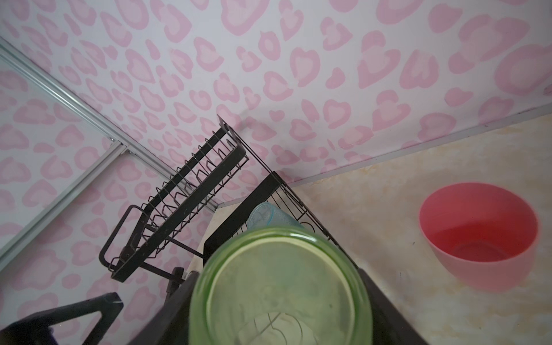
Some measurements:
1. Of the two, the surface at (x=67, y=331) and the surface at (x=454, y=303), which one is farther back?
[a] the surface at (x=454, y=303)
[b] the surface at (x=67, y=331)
[b]
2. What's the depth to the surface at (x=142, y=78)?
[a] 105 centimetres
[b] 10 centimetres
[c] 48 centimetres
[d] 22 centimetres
[c]
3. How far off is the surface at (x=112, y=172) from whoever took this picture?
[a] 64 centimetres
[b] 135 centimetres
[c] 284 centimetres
[a]
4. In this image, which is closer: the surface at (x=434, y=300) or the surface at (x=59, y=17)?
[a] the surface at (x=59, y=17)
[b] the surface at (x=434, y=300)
[b]
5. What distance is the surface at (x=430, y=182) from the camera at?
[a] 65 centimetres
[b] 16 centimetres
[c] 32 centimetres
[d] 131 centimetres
[c]
